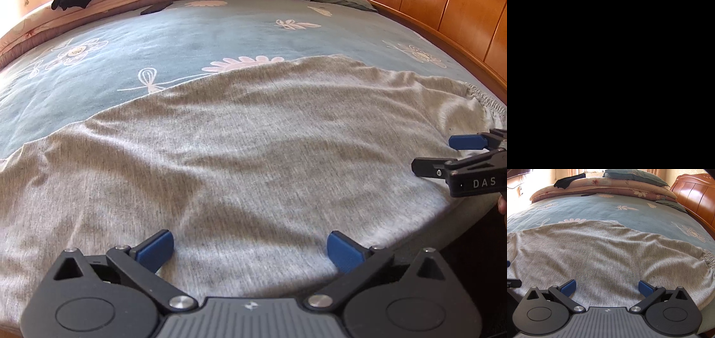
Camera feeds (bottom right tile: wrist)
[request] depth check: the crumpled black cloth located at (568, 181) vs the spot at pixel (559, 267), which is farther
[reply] crumpled black cloth located at (568, 181)
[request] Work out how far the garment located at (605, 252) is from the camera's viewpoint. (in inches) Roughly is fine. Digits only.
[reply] 7
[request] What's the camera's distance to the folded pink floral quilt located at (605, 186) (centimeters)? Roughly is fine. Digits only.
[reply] 79
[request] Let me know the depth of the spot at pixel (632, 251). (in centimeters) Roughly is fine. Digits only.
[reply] 19
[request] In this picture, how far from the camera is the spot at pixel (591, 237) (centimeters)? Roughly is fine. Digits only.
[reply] 22
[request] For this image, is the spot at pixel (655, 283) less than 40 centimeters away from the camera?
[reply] yep
